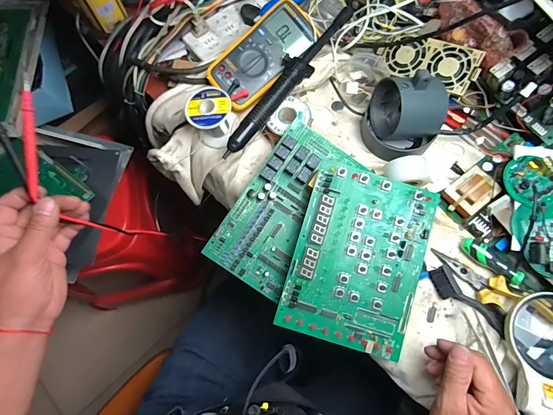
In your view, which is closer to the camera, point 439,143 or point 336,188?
point 336,188

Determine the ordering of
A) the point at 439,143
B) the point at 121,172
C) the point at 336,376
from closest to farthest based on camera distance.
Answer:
the point at 439,143 → the point at 336,376 → the point at 121,172

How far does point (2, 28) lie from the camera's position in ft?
2.26

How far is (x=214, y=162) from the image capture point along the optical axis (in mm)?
536

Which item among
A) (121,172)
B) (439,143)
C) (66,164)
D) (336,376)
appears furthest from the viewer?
(121,172)

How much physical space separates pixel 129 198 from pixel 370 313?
552mm

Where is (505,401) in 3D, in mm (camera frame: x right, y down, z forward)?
(219, 186, 333)

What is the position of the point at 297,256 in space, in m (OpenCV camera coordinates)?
(0.026, 0.061, 0.436)

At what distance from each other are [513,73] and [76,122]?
2.877 ft

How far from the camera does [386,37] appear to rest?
0.53 meters

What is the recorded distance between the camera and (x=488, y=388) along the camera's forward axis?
0.34 meters

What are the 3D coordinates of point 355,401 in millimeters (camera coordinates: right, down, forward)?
(130, 320, 574)

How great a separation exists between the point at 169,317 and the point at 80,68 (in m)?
0.72

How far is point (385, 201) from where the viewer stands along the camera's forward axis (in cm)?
44.6

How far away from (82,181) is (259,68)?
40.8 centimetres

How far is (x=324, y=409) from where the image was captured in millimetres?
586

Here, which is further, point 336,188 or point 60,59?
point 60,59

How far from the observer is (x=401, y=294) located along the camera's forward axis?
0.43 meters

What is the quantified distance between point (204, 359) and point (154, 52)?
0.50 m

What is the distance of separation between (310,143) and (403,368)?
0.32m

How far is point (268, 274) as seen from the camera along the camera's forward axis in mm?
456

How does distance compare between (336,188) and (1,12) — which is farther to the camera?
(1,12)

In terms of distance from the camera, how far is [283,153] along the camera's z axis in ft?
1.54
